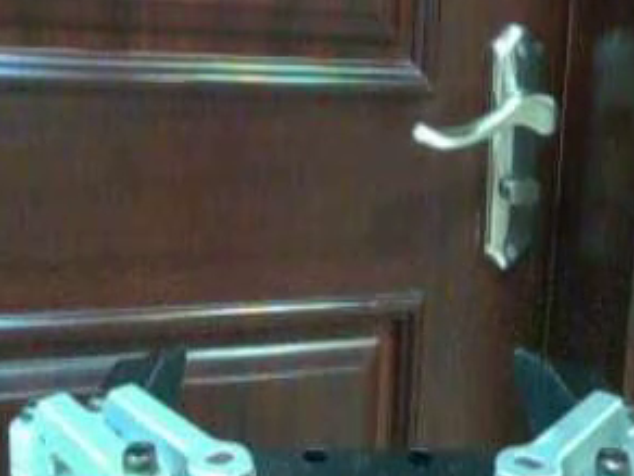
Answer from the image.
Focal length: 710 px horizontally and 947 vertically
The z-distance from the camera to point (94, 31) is 46.4 cm.
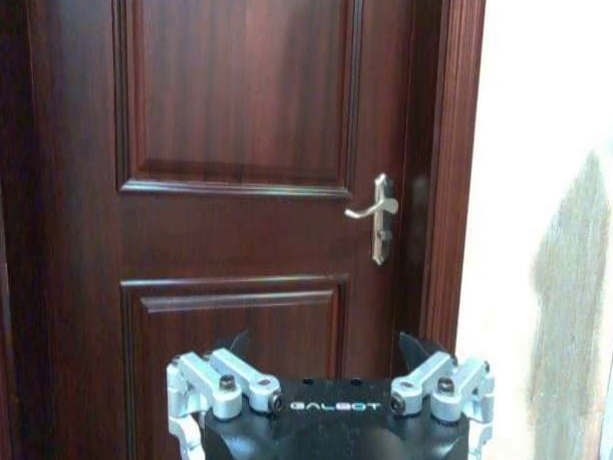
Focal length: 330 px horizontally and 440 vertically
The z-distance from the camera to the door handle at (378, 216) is 67.4 cm.
